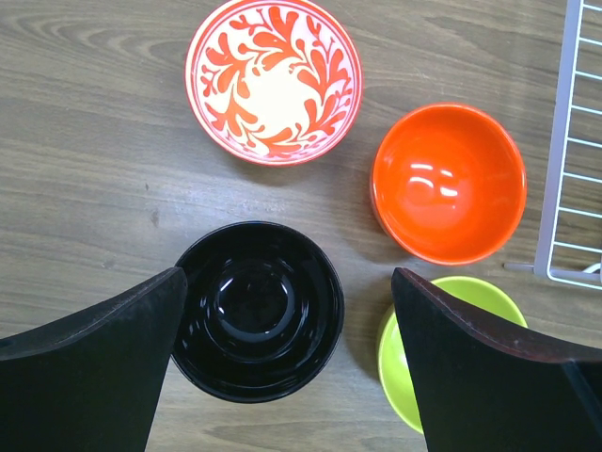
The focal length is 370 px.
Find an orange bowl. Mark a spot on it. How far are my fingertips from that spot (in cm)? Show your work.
Where the fingertips would meet: at (287, 277), depth ≈ 14.9 cm
Orange bowl: at (449, 182), depth ≈ 28.0 cm
Forward = object depth − fingertip depth = 28.0 − 14.9 = 13.1 cm
Right of the fingertips ≈ 11.8 cm
Down from the fingertips ≈ -5.6 cm
Distance = √(forward² + right² + down²) = √(13.1² + 11.8² + (-5.6)²) = 18.5 cm
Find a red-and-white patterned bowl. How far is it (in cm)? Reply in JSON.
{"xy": [274, 79], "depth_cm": 27.7}
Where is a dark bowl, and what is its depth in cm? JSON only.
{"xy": [259, 312], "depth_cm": 26.9}
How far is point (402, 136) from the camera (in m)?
0.259
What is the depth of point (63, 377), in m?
0.075
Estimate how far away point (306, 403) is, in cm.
28.9
